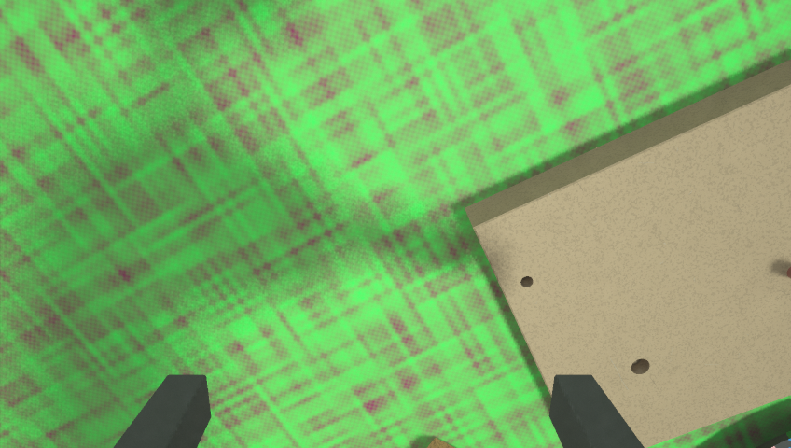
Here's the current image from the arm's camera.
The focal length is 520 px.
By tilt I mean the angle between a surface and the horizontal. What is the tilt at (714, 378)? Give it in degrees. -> 0
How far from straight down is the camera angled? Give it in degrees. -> 20
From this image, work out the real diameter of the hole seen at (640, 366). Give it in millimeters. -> 7
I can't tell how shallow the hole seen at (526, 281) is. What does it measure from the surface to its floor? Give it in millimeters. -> 6
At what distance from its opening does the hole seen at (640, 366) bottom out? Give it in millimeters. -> 6
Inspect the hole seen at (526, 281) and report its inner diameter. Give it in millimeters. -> 4
